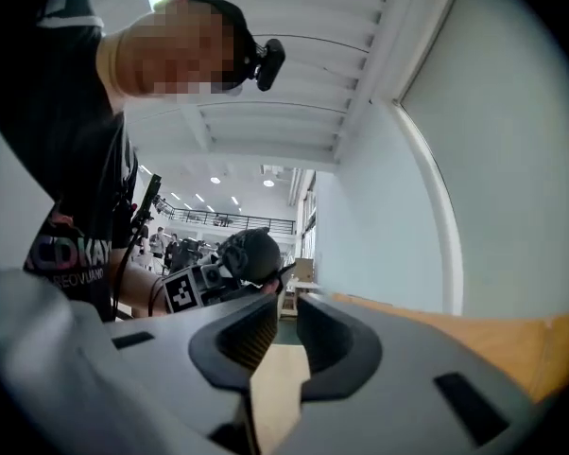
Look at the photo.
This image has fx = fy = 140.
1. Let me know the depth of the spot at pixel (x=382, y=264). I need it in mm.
Around 858 mm
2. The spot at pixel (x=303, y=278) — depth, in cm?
Around 226.9 cm
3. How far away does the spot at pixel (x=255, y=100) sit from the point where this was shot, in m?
Around 1.211 m
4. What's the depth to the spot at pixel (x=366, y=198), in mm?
Around 1138 mm
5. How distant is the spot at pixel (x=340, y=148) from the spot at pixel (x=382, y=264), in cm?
Around 141.6 cm
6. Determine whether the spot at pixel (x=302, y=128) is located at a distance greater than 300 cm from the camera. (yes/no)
No
